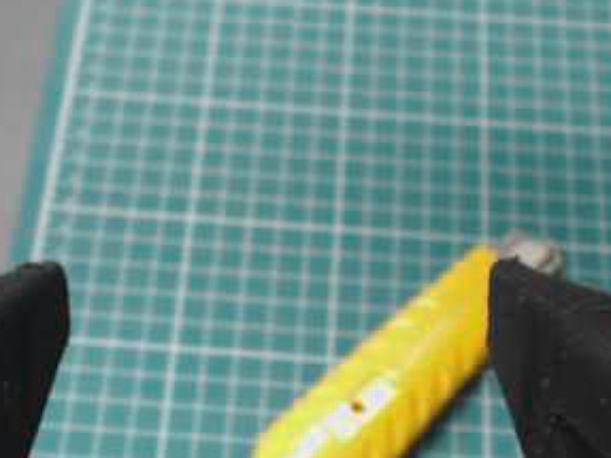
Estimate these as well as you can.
In three-dimensional space, how far apart are the spot at pixel (345, 218) and the spot at pixel (371, 331)? A rough figure will do.
Roughly 4 cm.
What's the camera depth reading for the spot at pixel (441, 290)? A rough figure will do.
Roughly 43 cm.
what is distance of the spot at pixel (446, 180) to the camera
A rough figure will do.
Roughly 47 cm.
